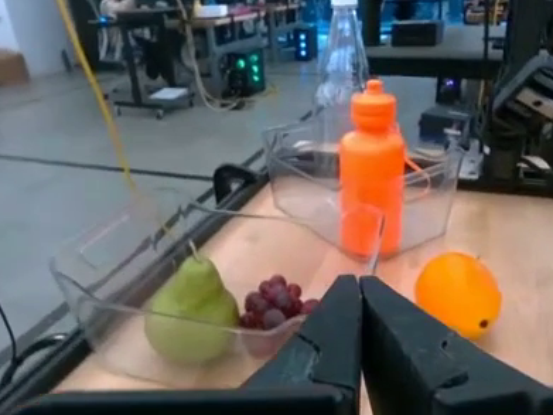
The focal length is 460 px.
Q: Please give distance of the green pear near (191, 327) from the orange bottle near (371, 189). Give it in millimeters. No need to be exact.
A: about 241 mm
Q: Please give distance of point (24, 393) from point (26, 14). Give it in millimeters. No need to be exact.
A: about 6277 mm
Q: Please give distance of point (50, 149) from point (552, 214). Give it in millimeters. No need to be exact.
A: about 3749 mm
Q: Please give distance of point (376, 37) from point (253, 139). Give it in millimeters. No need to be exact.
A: about 2463 mm
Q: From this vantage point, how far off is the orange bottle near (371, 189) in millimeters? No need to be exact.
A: about 482 mm
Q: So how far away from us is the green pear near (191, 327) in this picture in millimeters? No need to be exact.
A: about 340 mm
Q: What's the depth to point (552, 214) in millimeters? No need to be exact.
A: about 584 mm
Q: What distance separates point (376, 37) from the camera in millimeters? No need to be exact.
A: about 1107 mm
